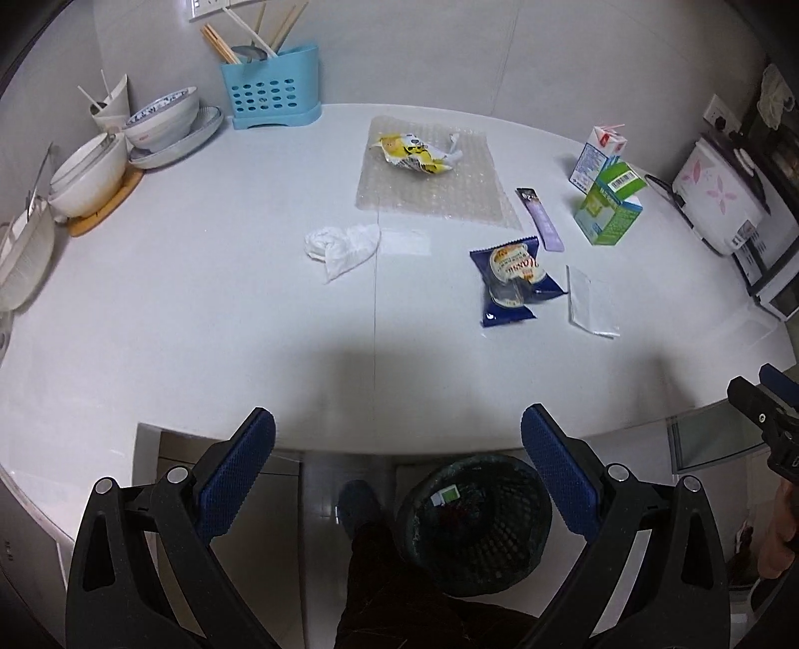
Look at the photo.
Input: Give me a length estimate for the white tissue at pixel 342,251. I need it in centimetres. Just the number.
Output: 6.4
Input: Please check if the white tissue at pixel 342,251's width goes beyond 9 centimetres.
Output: no
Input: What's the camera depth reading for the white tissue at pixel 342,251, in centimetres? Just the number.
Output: 24.9
